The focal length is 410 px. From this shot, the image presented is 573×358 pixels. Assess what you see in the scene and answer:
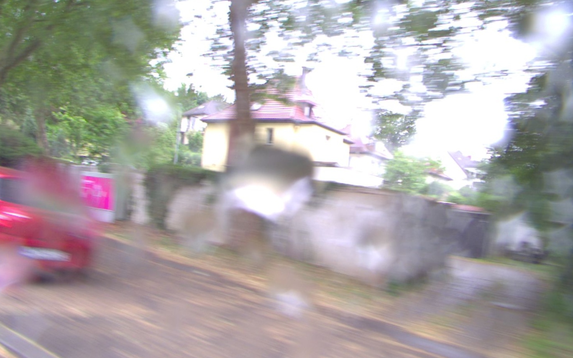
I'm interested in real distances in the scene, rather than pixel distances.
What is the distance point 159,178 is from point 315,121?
27234 mm

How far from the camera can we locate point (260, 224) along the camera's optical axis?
32.2ft

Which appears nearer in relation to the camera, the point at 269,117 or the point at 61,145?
the point at 269,117

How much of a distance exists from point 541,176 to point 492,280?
24.3 ft

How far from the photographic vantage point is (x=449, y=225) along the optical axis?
13.4 meters

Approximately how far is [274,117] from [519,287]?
27.2m

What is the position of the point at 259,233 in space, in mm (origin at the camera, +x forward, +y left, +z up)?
(9767, 614, -1244)

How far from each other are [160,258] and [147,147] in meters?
23.9

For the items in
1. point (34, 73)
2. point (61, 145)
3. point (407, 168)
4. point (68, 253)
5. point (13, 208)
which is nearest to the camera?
point (13, 208)

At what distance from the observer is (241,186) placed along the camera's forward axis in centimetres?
973

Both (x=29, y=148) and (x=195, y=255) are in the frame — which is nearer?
(x=195, y=255)

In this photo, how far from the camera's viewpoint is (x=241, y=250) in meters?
9.54

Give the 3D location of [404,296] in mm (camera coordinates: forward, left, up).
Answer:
(9401, -2806, -2667)

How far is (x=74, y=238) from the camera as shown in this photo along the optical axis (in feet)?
20.3

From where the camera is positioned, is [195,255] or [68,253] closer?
[68,253]

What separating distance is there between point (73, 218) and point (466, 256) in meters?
18.8

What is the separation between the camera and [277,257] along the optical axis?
9706 mm

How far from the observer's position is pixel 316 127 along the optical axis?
3562cm

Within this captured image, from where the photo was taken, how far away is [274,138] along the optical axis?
37.0m

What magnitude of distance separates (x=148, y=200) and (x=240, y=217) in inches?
222

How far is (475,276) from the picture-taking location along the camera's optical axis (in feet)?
47.0

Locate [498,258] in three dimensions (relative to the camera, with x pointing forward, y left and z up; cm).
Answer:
(2094, -1139, -406)

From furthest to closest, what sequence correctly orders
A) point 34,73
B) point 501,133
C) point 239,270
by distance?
1. point 34,73
2. point 501,133
3. point 239,270
